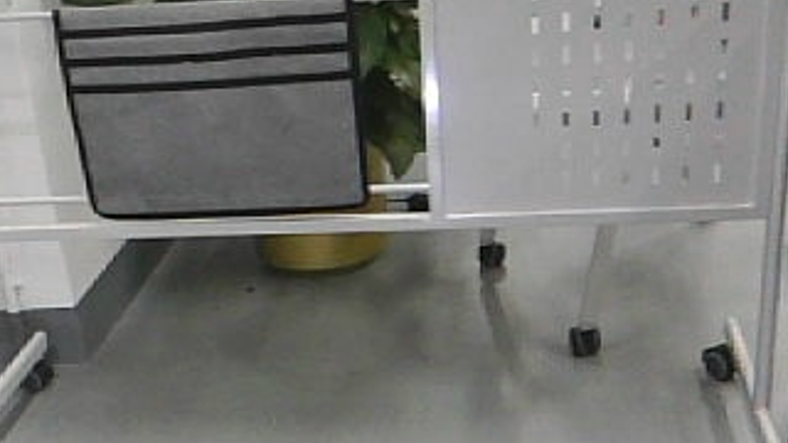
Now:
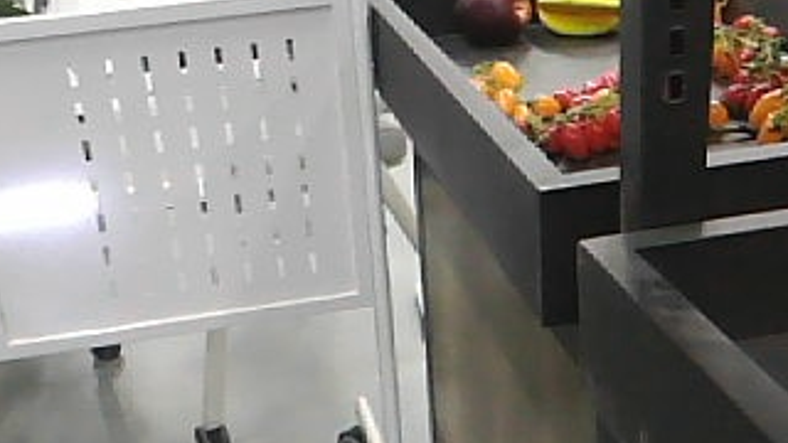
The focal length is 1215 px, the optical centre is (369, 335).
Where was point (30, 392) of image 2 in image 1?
[424, 285]
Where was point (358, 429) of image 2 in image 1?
[724, 346]
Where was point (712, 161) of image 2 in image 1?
out of view
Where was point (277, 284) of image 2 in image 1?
[681, 189]
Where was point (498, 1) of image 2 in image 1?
out of view
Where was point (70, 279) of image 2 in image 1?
[504, 165]
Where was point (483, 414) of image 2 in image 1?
out of view
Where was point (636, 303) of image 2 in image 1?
out of view
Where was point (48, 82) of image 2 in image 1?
out of view
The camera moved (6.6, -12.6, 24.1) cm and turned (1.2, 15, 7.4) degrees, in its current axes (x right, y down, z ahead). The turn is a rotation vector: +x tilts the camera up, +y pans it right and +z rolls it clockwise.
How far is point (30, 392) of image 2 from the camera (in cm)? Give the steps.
In image 1: (424, 285)
Lens distortion: small
Corrected for the turn = (424, 285) rotated by (-1.2, -15, -7.4) degrees = (97, 324)
Shift in y = 324 - 392 = -68 px
Pixels from centre = 324 - 335 = -11 px
Depth = (focal length · move down - pixels from centre · move ahead) / shift = (1215 · (-12.6) - (-11) · 24.1) / (-68) = (-15309 - (-265.1)) / (-68) = -15043.9 / (-68) = 221.2 cm
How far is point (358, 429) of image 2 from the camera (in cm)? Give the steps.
In image 1: (724, 346)
Lens distortion: small
Corrected for the turn = (724, 346) rotated by (-1.2, -15, -7.4) degrees = (397, 347)
Shift in y = 347 - 429 = -82 px
Pixels from centre = 347 - 335 = 12 px
Depth = (focal length · move down - pixels from centre · move ahead) / shift = (1215 · (-12.6) - 12 · 24.1) / (-82) = (-15309 - 289.2) / (-82) = -15598.2 / (-82) = 190.2 cm
